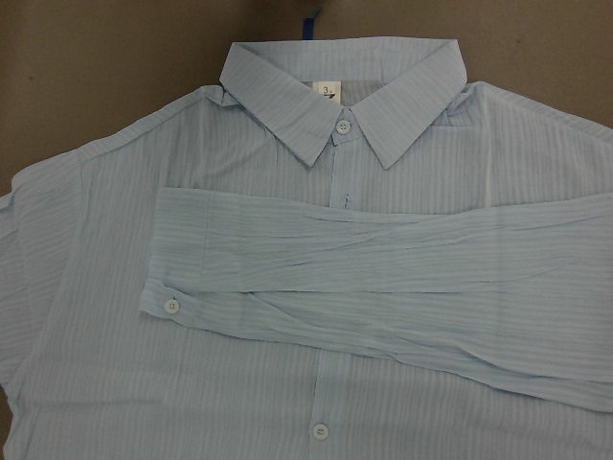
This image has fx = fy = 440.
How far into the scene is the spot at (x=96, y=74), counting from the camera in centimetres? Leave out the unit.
43.2
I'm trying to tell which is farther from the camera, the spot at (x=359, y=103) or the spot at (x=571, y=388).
spot at (x=359, y=103)
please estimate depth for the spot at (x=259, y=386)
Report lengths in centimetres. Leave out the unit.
36.5
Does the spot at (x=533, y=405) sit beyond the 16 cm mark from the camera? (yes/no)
Yes.
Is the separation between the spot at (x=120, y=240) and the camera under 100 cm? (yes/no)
Yes.
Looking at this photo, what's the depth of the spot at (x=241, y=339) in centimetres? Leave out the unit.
37.4
